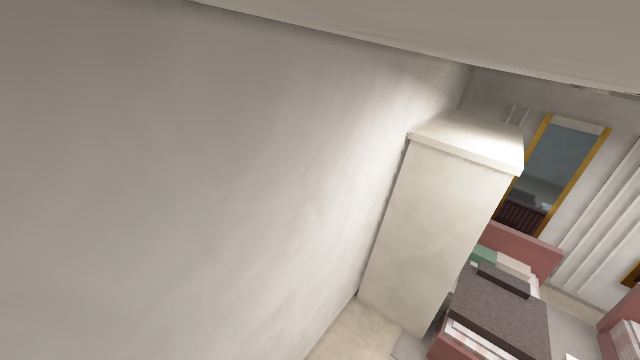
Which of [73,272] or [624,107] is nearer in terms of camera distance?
[73,272]

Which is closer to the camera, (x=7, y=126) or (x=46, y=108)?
(x=7, y=126)

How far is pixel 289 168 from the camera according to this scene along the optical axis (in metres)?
1.205

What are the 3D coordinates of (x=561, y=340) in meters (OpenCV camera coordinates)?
(3.150, 2.093, 3.573)

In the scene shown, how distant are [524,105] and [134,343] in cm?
499.6

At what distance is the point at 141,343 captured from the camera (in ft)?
2.967

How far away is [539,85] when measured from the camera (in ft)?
12.553

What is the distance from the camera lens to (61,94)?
1.642ft

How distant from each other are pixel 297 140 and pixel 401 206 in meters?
1.985

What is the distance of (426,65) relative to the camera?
223.8 cm

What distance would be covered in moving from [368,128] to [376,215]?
1.380 meters

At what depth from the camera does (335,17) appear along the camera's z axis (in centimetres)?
27.1

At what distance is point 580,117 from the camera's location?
3.685 meters

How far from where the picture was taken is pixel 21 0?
0.420 m

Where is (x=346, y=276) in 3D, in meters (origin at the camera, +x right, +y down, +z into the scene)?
(0.281, 1.023, 2.905)

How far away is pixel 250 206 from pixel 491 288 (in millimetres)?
3383

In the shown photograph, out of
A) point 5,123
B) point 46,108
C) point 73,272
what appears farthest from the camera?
point 73,272

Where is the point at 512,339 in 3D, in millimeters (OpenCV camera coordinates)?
(1883, 1560, 2680)

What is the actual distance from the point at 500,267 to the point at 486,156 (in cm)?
228.4

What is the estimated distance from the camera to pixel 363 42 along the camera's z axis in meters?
1.290

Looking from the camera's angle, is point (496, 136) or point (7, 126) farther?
point (496, 136)

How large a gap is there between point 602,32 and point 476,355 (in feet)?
11.284

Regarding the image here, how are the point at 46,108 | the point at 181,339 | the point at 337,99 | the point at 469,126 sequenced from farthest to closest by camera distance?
the point at 469,126 > the point at 337,99 > the point at 181,339 > the point at 46,108
